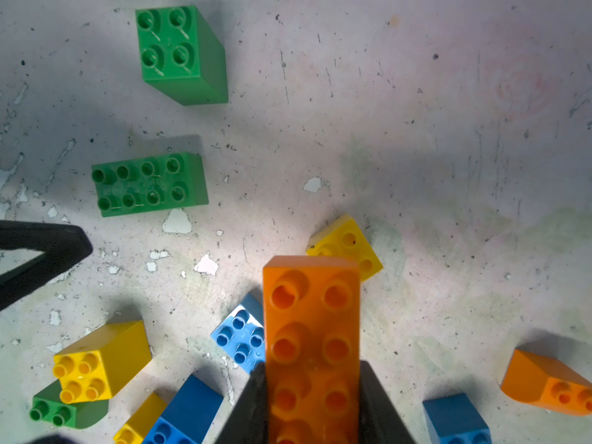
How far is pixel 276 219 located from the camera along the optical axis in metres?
0.18

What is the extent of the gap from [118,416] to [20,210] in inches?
6.58

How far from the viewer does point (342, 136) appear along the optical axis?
16.9cm

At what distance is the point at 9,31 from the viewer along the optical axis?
0.18 meters

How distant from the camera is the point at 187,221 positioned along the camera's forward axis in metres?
0.18

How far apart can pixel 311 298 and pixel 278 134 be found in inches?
4.92

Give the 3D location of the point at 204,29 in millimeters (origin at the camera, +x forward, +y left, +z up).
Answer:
(141, 49, 97)

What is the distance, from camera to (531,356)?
16.3cm

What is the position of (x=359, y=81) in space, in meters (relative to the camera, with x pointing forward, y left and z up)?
(0.165, -0.042, 0.086)

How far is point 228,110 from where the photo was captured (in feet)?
0.57

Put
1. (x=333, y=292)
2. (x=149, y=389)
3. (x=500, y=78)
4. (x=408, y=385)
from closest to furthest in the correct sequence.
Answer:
(x=333, y=292)
(x=500, y=78)
(x=408, y=385)
(x=149, y=389)

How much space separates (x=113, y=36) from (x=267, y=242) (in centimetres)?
16.6

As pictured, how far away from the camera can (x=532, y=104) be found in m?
0.15

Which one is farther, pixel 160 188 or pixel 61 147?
pixel 61 147

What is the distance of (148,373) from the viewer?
200mm

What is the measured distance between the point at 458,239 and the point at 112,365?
0.793ft

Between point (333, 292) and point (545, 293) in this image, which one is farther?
point (545, 293)

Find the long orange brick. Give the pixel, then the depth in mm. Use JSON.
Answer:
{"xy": [311, 307], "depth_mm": 76}
